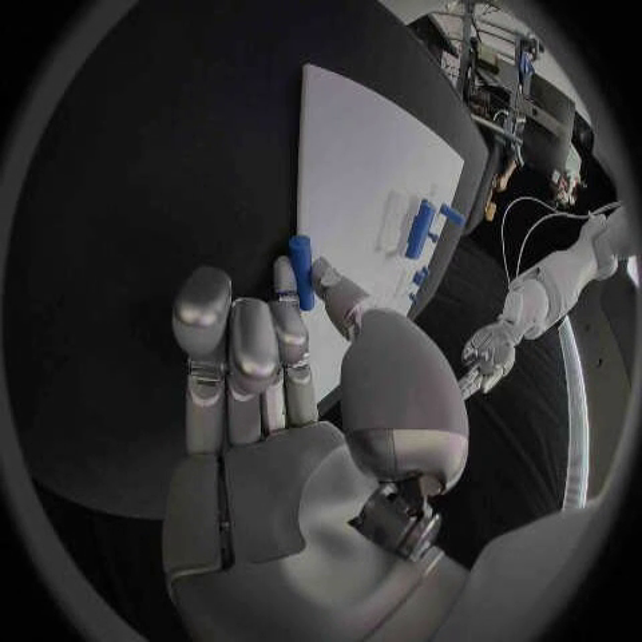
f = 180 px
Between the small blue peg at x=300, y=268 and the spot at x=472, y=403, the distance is 1.251 m.
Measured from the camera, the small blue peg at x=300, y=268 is 0.121 m away.
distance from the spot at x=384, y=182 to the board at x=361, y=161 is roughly 0.040 m
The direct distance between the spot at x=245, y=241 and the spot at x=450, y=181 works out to 0.358 m.
